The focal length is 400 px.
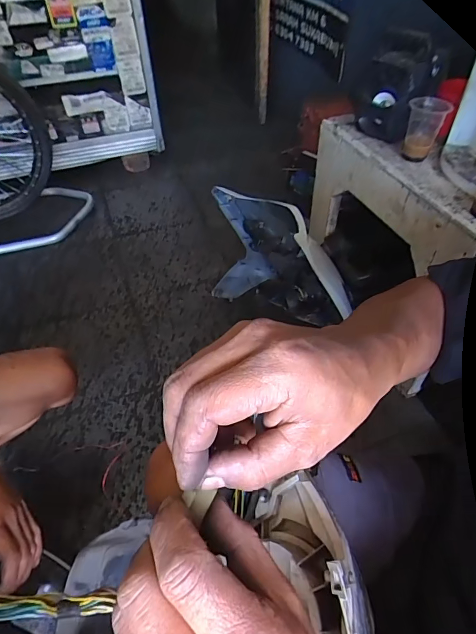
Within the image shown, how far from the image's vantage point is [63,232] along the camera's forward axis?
4.085 ft

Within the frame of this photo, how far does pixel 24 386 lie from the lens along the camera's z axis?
594mm

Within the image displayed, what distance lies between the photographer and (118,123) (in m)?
1.387

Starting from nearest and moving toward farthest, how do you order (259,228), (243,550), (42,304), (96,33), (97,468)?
(243,550)
(97,468)
(259,228)
(42,304)
(96,33)

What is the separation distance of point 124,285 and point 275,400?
976mm

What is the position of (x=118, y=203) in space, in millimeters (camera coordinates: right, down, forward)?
(-409, -389, 1356)

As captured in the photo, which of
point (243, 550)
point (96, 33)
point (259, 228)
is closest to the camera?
point (243, 550)

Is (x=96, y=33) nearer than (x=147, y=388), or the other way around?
(x=147, y=388)

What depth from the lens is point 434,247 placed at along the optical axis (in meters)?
0.656

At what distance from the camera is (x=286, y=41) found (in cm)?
152.9

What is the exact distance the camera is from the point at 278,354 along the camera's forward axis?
0.182 metres

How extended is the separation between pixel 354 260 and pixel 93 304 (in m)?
0.690

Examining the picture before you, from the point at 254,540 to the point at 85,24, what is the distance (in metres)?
1.454

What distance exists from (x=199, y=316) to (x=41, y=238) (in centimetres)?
58.4

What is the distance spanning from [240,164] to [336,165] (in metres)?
0.641

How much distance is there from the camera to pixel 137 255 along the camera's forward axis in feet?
3.852

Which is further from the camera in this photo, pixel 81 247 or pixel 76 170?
pixel 76 170

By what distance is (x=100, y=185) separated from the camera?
1452 mm

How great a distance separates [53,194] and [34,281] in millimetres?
397

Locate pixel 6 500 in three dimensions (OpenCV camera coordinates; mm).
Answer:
(-260, 206, 444)

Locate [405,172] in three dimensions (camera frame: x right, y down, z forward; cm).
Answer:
(29.3, -25.2, 69.1)

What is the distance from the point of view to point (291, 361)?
18.2 centimetres

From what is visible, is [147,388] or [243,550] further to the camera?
[147,388]
